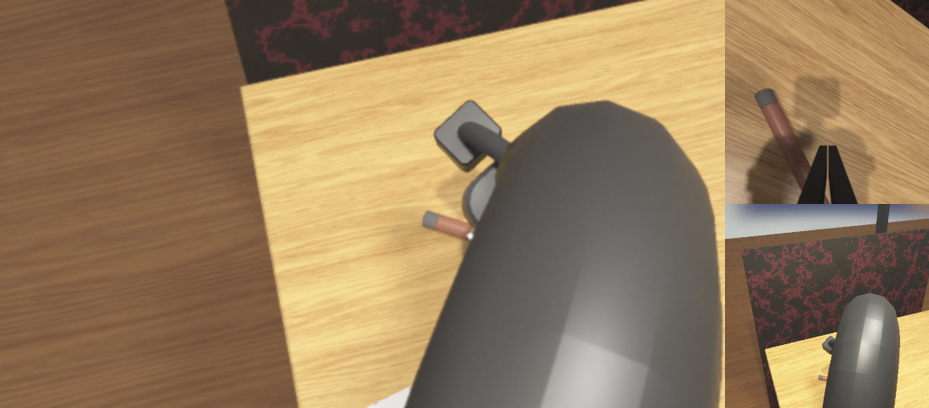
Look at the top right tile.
(1) Estimate how far from the lens the marker at 784,136 is.
[1] 0.030 m [2] 0.015 m [3] 0.060 m [4] 0.120 m
Solution: 4
(2) Kindly provide the distance between the marker at 784,136 and pixel 725,96.
[1] 0.055 m [2] 0.114 m
Solution: 1
(3) Along the viewing direction, how far away is pixel 775,110?
[1] 0.269 m [2] 0.123 m [3] 0.589 m
Solution: 2
(4) How far away from the viewer does pixel 889,174 sit?
[1] 0.154 m [2] 0.237 m [3] 0.100 m
Solution: 1
(5) Give me the depth of pixel 857,55.
[1] 0.177 m [2] 0.112 m [3] 0.071 m [4] 0.279 m
Solution: 1
(6) Along the viewing direction, how far away is pixel 741,129?
[1] 0.186 m [2] 0.125 m
Solution: 2
(7) which one closer to camera, pixel 740,180 or pixel 809,124?
[1] pixel 740,180 [2] pixel 809,124
Solution: 1
(8) If I'm looking through this camera, how far away is pixel 725,96?
[1] 0.223 m [2] 0.127 m
Solution: 2
